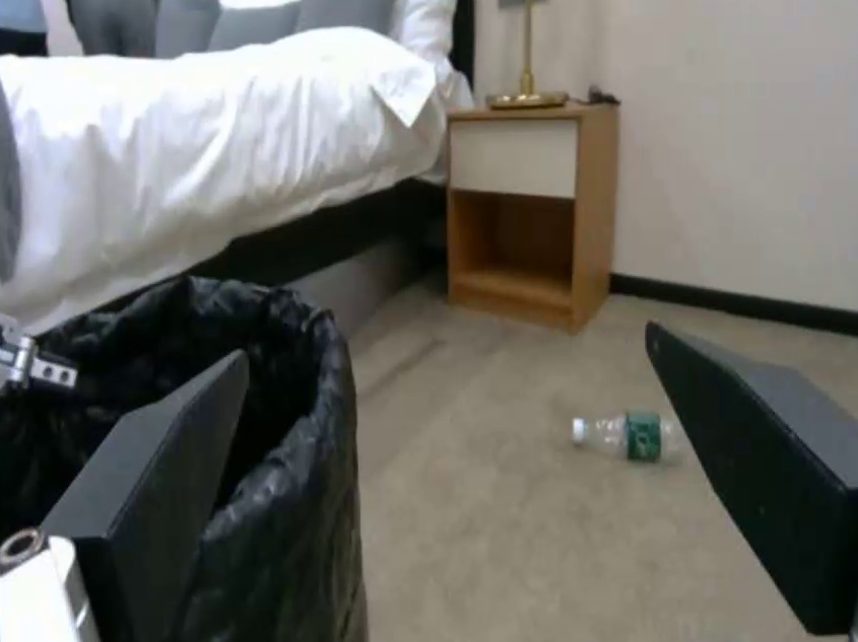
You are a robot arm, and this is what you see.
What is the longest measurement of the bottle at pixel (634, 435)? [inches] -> 8.0 inches.
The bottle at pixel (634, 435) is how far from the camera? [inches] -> 33.9 inches.
